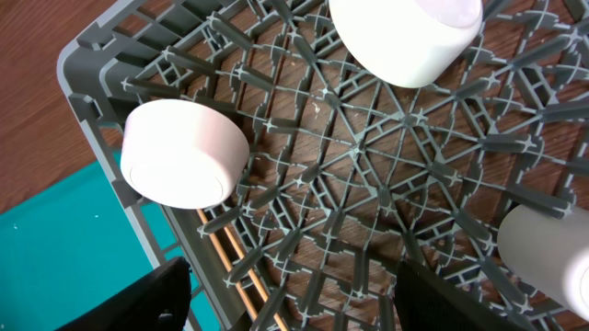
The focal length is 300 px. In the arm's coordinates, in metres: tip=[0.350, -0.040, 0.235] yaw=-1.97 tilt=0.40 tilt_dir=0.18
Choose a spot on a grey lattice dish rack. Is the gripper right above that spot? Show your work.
Grey lattice dish rack: at (336, 188)
Going straight down, the gripper lands at: (342, 176)
Gap right in the image ≈ -0.006 m
Gap up in the image ≈ -0.013 m
Image right, in the arm's axes = (cos(yaw), sin(yaw)) = (cos(-1.97), sin(-1.97)) = (-0.389, -0.921)
Image up, in the arm's axes = (-sin(yaw), cos(yaw)) = (0.921, -0.389)
Move = gap right · image right + gap up · image up = -0.006 · (-0.389, -0.921) + (-0.013) · (0.921, -0.389) = (-0.010, 0.011) m
Target = tip + move = (0.350, -0.040) + (-0.010, 0.011) = (0.340, -0.029) m
Length of the move = √((-0.010)² + 0.011²) = 0.015 m
Lined up (within 0.02 m)? 0.015 < 0.02, so yes
